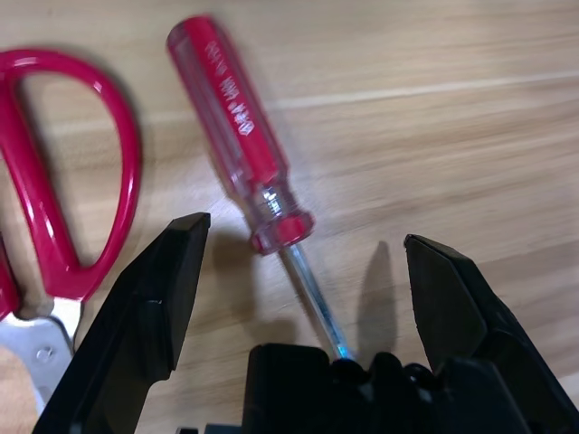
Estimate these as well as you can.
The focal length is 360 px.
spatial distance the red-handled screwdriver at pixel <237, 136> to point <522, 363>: 10.1 cm
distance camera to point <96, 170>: 13.4 cm
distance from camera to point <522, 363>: 7.1 cm
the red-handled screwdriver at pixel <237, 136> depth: 12.3 cm
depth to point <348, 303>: 13.9 cm
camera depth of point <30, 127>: 13.2 cm
